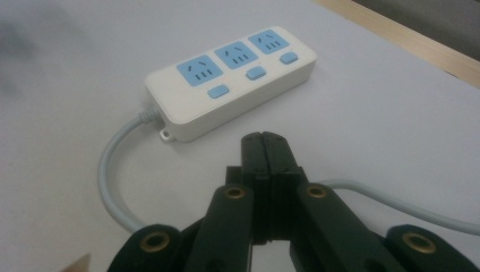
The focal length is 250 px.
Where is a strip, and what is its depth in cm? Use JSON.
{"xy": [232, 90], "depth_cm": 22.1}
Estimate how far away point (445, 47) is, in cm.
35.8
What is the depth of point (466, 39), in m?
1.152
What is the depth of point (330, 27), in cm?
33.6
